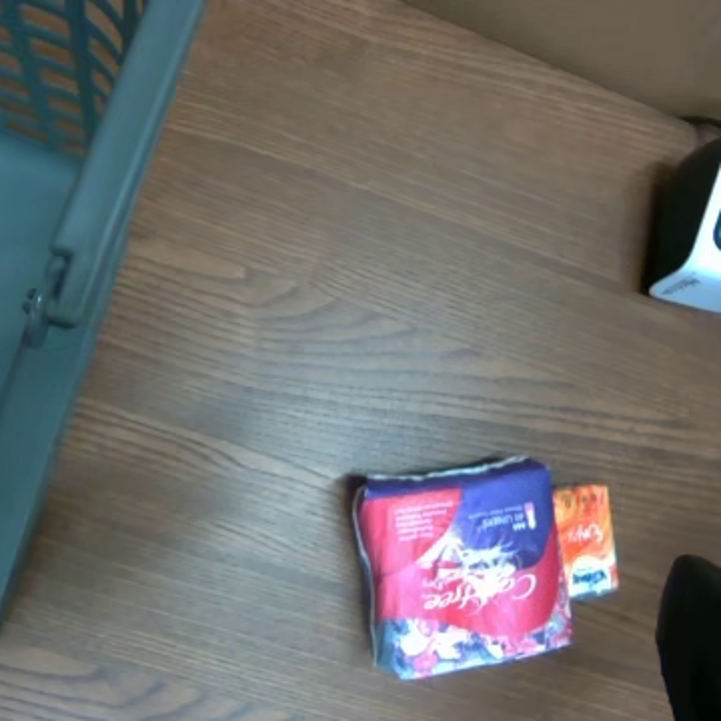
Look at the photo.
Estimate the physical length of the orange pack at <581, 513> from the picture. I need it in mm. It comes to about 74 millimetres.
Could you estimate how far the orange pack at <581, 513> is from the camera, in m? I'd say 0.456 metres.
